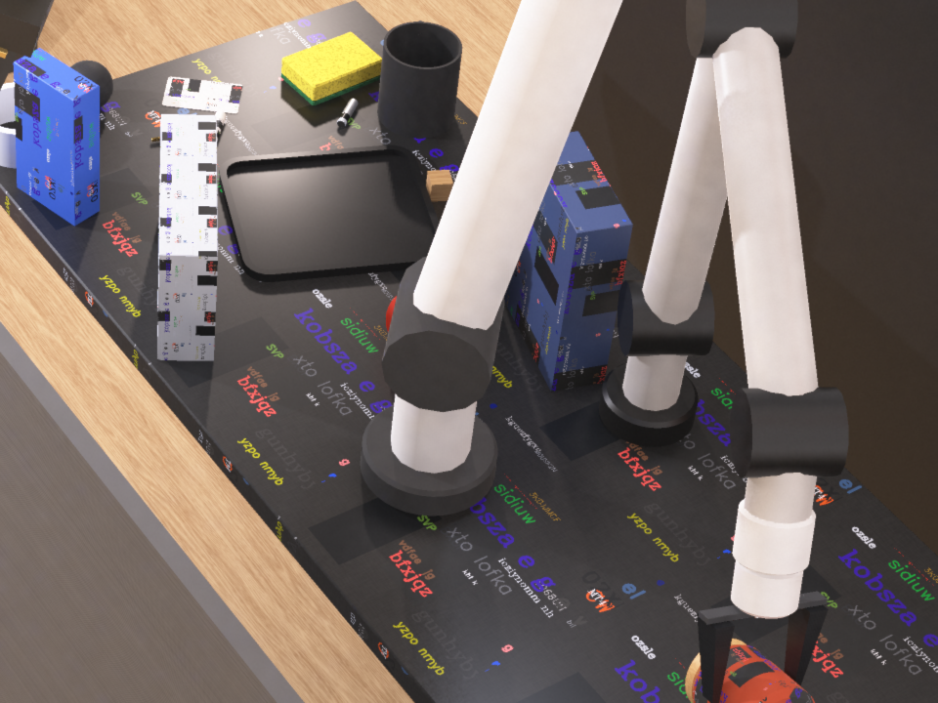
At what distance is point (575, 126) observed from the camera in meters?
3.45

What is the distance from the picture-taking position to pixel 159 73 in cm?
300.8

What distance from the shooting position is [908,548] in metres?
2.57

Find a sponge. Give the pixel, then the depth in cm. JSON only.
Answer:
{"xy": [331, 68], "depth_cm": 299.9}

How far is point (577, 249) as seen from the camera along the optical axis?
8.375 ft

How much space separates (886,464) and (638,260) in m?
0.48

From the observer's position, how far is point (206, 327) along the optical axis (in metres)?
2.64

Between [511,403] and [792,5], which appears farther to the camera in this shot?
[511,403]

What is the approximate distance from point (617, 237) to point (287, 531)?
0.43 meters

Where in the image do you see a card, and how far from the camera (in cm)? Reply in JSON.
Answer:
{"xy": [202, 95], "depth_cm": 298.6}

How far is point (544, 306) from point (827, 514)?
0.35 metres

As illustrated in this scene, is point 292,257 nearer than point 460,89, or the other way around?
point 292,257

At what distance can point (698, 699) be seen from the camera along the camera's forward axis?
7.465 ft

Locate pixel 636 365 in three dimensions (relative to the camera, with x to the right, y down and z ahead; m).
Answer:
(0.167, 0.014, 2.601)

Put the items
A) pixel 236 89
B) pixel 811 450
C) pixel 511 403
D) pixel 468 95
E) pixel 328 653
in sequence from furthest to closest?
pixel 468 95
pixel 328 653
pixel 236 89
pixel 511 403
pixel 811 450

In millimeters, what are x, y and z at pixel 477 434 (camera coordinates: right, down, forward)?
(8, 82, 2579)

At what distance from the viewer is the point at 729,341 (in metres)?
3.33

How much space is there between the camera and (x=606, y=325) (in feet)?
8.67

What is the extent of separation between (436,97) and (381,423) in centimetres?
50.5
